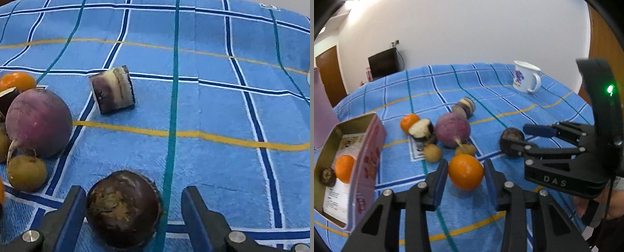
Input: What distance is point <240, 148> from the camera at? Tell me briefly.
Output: Point <240, 148> sits about 0.175 meters away.
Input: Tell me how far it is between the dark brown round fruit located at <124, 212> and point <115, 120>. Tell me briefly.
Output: Estimated: 0.100 meters.
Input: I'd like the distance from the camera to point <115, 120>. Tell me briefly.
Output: Roughly 0.196 meters.
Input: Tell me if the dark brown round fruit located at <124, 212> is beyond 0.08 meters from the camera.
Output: Yep
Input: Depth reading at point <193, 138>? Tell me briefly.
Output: Depth: 0.181 meters.
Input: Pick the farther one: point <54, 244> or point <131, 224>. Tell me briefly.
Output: Point <131, 224> is further.
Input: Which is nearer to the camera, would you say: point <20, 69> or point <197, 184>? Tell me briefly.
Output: Point <197, 184> is closest.
